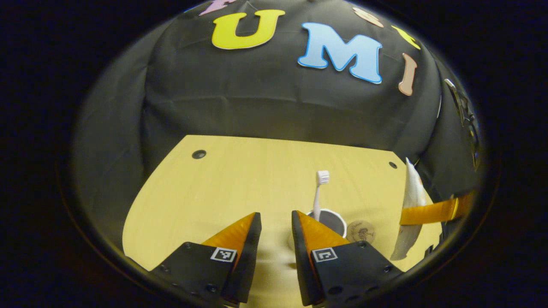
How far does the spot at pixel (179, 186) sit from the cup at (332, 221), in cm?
about 40.2 cm
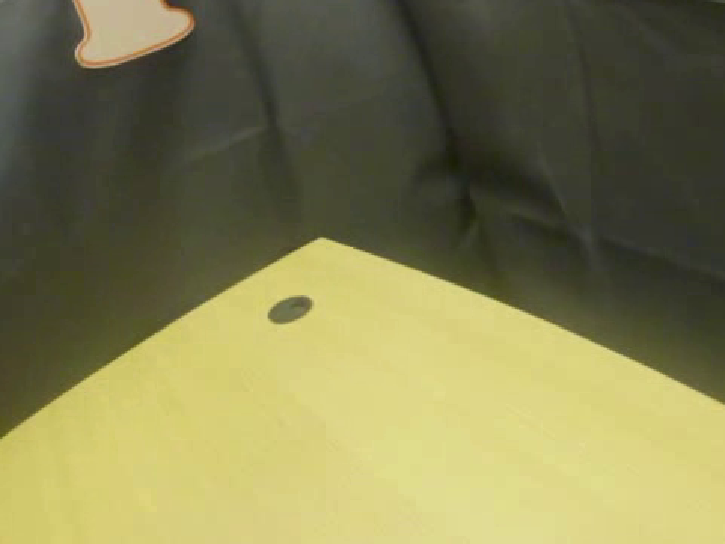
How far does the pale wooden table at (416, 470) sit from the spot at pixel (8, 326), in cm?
about 55.1 cm
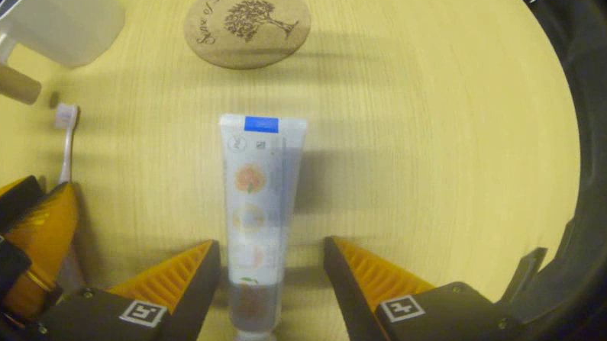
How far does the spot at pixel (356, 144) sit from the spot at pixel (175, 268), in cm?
about 11.8 cm
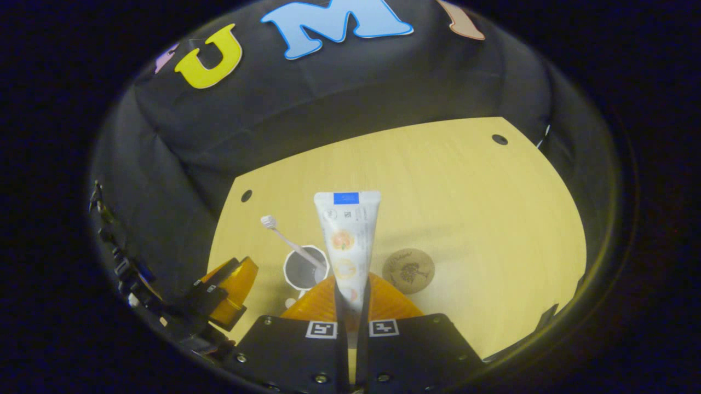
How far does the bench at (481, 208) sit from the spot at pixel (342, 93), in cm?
about 45.5 cm
